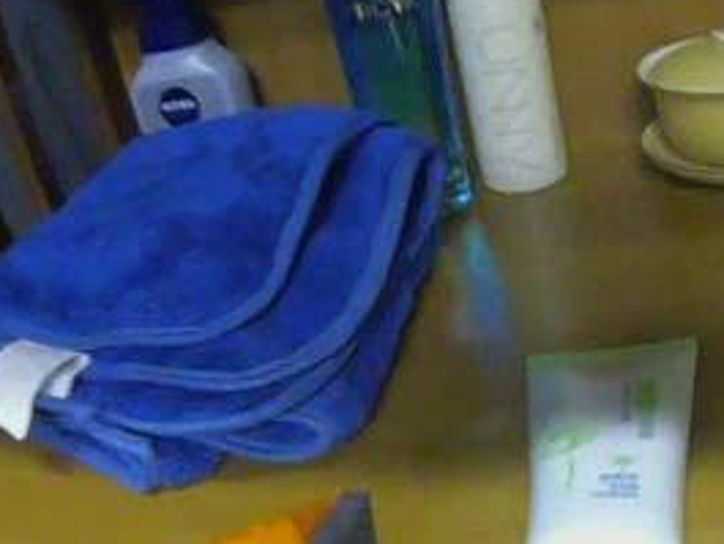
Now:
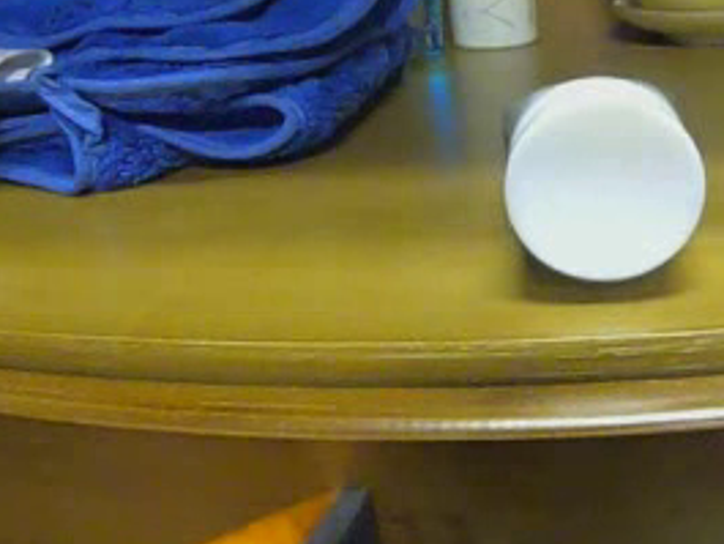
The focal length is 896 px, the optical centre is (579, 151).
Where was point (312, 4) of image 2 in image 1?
[325, 282]
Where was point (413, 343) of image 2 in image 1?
out of view
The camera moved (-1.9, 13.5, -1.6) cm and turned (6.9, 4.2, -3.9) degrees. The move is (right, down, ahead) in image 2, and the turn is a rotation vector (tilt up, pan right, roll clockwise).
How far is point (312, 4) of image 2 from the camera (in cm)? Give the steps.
In image 1: (325, 282)
Lens distortion: too large to triangulate
Estimated depth ≈ 29.7 cm
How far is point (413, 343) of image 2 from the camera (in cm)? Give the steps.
In image 1: out of view, so can't triangulate
Estimated depth ≈ 15.8 cm
